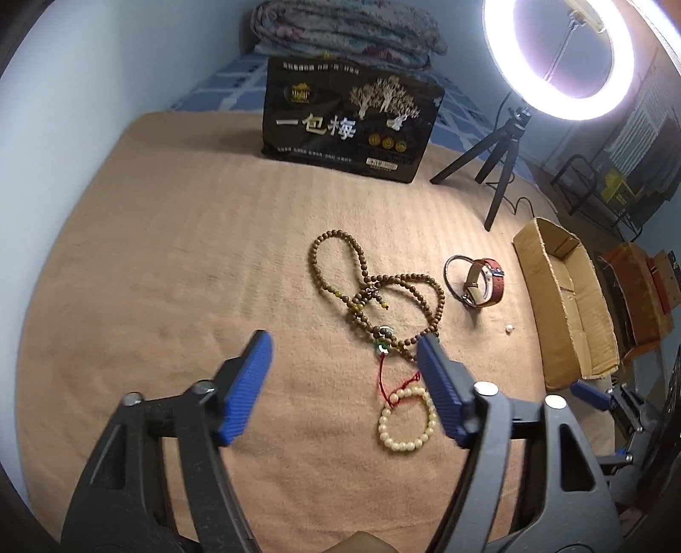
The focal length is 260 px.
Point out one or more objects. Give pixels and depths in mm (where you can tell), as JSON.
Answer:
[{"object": "black snack bag", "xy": [349, 123], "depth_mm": 320}, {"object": "open cardboard box", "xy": [562, 297], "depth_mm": 241}, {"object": "red-strapped watch", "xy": [482, 281]}, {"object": "tripod", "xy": [508, 165], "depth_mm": 320}, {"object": "brown bead necklace", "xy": [374, 289]}, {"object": "folded quilt", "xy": [344, 30]}]

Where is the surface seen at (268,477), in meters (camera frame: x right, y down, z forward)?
(-0.059, 0.169, 0.156)

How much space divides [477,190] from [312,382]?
437mm

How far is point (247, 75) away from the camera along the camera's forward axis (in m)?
0.581

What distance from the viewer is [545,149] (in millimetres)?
1445

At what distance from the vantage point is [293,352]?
0.718 ft

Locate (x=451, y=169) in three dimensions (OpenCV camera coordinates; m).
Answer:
(0.182, -0.163, 0.383)

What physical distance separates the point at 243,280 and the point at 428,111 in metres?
0.319

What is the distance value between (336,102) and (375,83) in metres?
0.059

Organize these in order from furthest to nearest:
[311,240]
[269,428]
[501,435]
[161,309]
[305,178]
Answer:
[305,178], [311,240], [161,309], [269,428], [501,435]

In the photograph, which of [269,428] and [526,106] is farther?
[526,106]

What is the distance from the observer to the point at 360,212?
1.073 ft

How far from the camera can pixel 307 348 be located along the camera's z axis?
223 mm

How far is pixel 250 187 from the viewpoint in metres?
0.310

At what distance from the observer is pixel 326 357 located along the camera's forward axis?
22.3cm

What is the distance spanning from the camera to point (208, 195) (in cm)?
28.9

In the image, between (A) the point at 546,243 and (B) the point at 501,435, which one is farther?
(A) the point at 546,243

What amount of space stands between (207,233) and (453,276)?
294 mm
